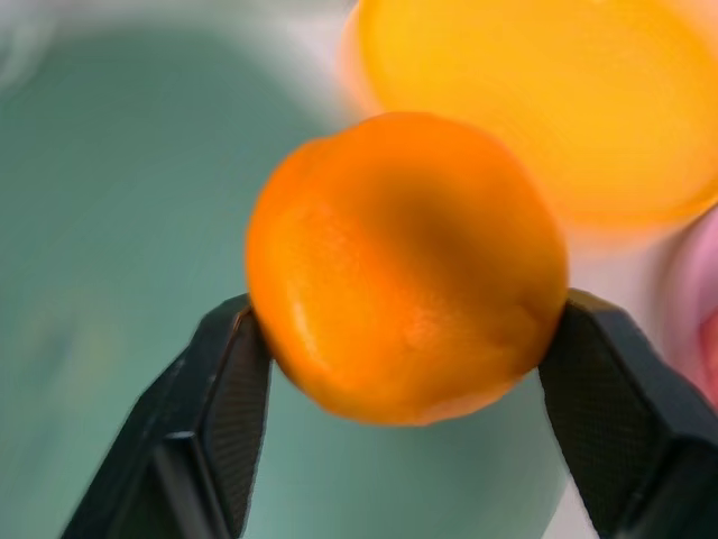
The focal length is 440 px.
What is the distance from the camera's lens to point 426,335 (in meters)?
0.073

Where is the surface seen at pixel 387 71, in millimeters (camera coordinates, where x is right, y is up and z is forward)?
(19, 107, 238)

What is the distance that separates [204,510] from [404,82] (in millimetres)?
225

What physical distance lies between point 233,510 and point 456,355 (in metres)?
0.042

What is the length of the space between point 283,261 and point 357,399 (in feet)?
0.086

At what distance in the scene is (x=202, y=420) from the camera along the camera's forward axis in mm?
61

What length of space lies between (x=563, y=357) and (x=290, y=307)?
0.050 m

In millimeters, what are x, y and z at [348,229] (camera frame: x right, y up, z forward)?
(-1, 7, 74)

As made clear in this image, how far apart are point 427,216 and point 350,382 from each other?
30 millimetres

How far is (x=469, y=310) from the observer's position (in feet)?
0.243

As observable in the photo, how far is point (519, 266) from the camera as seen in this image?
0.076m

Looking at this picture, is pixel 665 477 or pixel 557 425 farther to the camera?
pixel 557 425

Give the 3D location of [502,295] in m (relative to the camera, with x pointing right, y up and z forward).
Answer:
(0.025, -0.005, 0.075)

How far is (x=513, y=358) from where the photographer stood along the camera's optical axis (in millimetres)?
77

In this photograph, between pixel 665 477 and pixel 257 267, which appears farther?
pixel 257 267

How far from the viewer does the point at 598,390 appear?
70mm

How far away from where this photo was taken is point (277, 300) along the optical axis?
7.6 centimetres

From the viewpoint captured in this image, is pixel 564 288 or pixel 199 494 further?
pixel 564 288

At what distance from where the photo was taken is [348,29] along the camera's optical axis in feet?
0.813

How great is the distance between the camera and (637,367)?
0.212ft

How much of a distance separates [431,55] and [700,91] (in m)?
0.147
